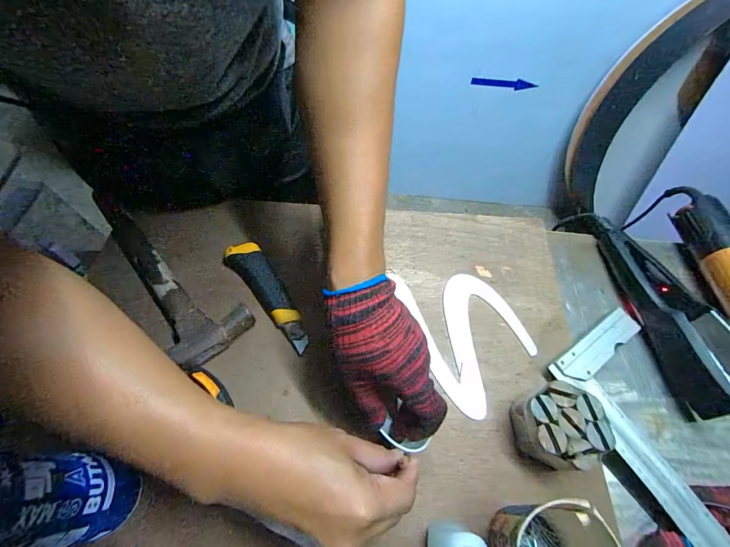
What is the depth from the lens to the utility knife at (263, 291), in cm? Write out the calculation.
Opposite edges: (229, 246), (308, 344)
Physical span across the view ≈ 15.3 cm
Apparent span = √((308 − 229)² + (344 − 246)²) = 126 px
Focal length ≈ 330 px
Depth = focal length × physical span ÷ apparent span = 330 × 15.3 ÷ 126 = 40.1 cm
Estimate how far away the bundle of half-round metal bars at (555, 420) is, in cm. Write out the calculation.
Opposite edges: (511, 427), (610, 427)
Physical span across the view ≈ 9.7 cm
Apparent span = 610 − 511 = 99 px
Depth = focal length × physical span ÷ apparent span = 330 × 9.7 ÷ 99 = 32.3 cm
